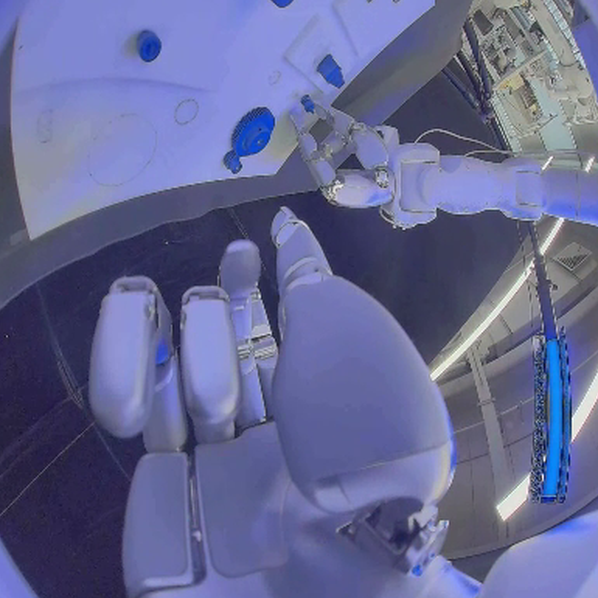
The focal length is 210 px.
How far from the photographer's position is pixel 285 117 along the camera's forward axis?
0.257 m

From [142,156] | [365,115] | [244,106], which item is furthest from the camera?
[365,115]

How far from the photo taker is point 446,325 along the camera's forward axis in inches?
35.50

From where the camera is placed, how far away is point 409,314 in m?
0.931

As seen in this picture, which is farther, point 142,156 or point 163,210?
point 163,210

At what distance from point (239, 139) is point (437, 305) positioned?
1013 mm

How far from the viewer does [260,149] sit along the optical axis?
250 millimetres

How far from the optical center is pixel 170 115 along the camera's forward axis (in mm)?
134

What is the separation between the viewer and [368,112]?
1.409ft

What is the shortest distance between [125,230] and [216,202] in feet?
0.535

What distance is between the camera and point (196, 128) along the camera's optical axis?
0.555 feet

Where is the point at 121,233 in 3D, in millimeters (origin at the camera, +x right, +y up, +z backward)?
(-219, 63, -199)

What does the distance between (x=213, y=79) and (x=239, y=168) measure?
0.404 feet

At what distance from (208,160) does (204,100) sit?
3.27 inches

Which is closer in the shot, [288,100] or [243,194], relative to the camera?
[288,100]

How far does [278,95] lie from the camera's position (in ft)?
0.683

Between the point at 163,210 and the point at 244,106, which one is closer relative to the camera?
the point at 244,106

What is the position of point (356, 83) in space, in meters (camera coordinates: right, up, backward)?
(0.098, 0.300, -0.279)

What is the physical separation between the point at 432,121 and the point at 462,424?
2.820 metres

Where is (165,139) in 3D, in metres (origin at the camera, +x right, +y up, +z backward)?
(-0.126, 0.119, -0.150)

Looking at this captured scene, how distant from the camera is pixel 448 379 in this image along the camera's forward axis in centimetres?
243.2

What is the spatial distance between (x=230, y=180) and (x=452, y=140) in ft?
2.323

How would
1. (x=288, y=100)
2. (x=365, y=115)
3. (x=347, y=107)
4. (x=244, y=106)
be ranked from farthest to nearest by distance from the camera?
(x=365, y=115) → (x=347, y=107) → (x=288, y=100) → (x=244, y=106)
